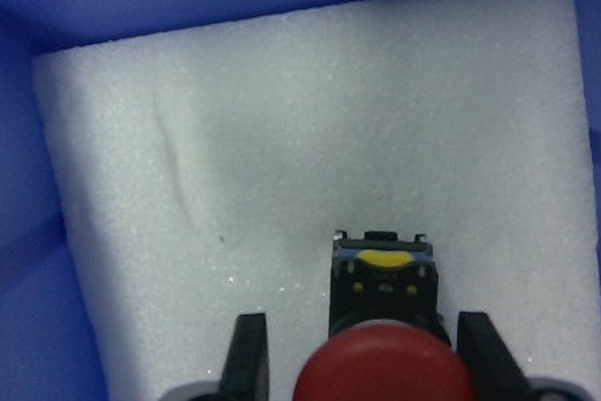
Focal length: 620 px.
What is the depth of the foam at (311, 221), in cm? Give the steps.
Physical span ~ 16.6 cm
Opposite edges: (72, 249), (591, 189)
Apparent span = sqrt((591 - 72)**2 + (249 - 189)**2) = 522 px
Depth = focal length * physical span / apparent span = 620 * 16.6 / 522 = 19.7 cm
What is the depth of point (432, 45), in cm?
18.9
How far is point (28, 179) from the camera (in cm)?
18.2
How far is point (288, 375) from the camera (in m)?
0.200
